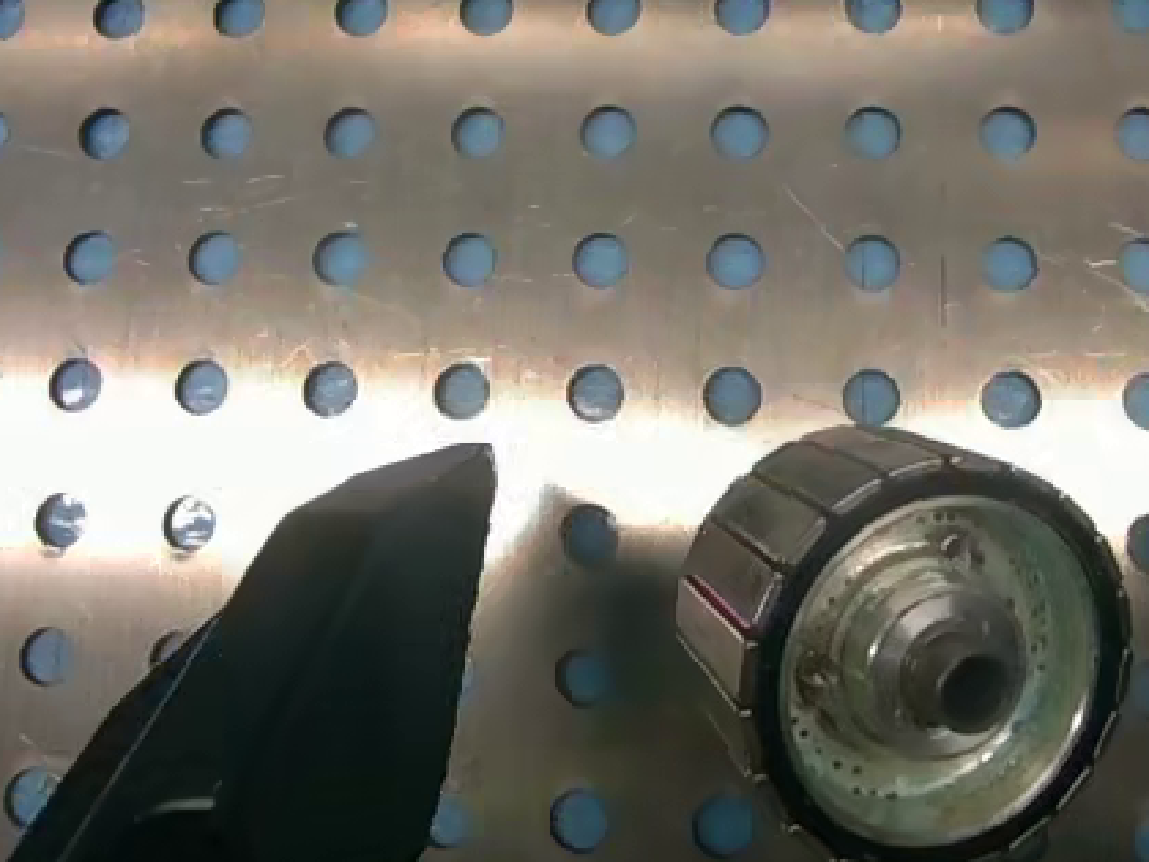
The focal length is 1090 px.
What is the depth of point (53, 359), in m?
0.129
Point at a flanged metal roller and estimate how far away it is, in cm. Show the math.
Pixel: (901, 614)
Edges: (681, 584), (1112, 721)
Span in the image = √((1112 − 681)² + (721 − 584)²) = 452 px
Real span ≈ 3.8 cm
Depth = focal length × real span / span in the image = 1090 × 3.8 / 452 = 9.2 cm
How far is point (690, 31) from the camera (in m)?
0.138
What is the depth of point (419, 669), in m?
0.081
